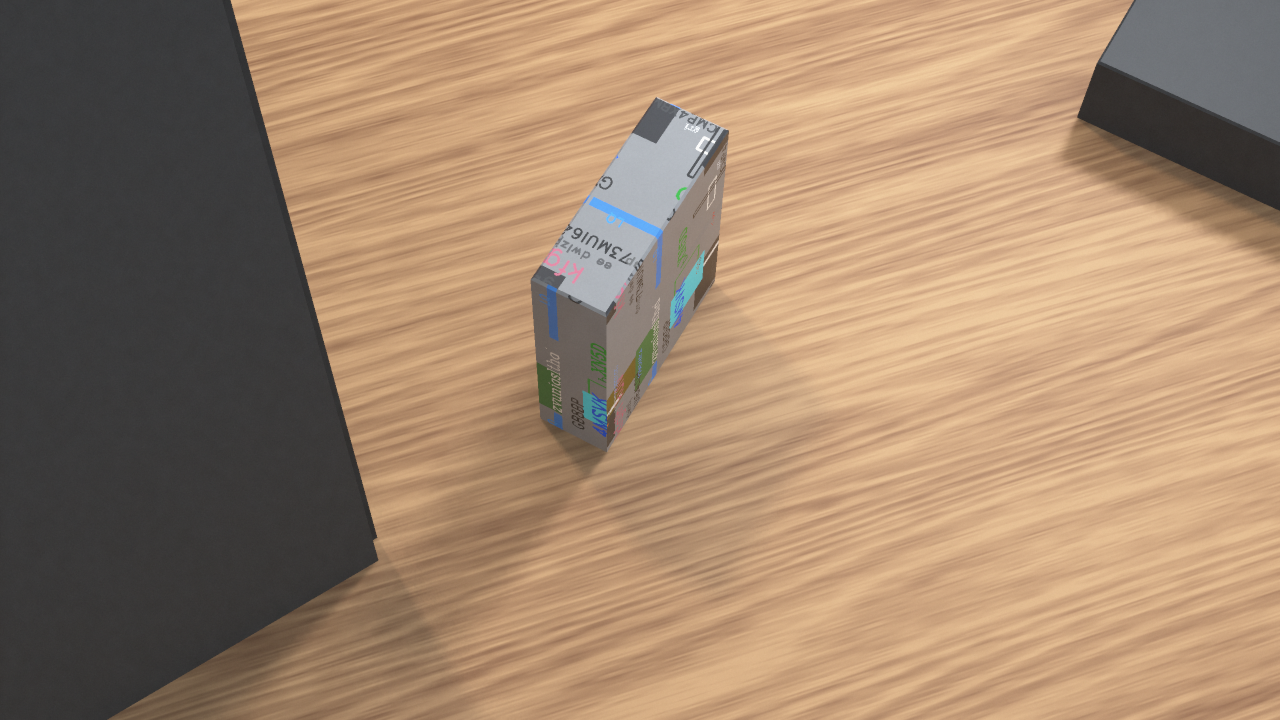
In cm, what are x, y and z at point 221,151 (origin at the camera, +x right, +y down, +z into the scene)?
(-8.5, -4.2, 38.3)

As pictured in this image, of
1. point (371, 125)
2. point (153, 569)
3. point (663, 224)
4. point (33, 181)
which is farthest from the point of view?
point (371, 125)

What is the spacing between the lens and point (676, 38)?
0.683m

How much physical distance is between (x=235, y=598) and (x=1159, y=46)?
35.4 cm

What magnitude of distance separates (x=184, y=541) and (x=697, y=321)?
19.7cm

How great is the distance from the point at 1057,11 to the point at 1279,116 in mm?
98

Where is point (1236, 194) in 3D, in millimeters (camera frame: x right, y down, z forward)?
(206, -57, 654)

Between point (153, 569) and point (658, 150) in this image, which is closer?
point (153, 569)

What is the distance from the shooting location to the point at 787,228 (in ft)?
2.115

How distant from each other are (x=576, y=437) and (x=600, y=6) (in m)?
0.175

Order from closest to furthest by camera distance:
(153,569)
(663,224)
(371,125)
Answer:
1. (153,569)
2. (663,224)
3. (371,125)

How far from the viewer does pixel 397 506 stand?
593 millimetres

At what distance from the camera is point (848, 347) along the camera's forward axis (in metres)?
0.623

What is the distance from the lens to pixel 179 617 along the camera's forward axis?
53.5 centimetres

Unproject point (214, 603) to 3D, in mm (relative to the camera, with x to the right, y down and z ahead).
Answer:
(-121, 70, 541)

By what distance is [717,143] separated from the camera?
1.819ft

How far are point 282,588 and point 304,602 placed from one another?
0.060ft

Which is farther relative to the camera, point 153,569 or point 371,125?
point 371,125

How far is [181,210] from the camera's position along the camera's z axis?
391 mm

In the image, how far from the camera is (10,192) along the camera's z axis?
356 millimetres

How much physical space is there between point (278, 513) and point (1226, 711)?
0.285 meters

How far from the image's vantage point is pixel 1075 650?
57.4 centimetres
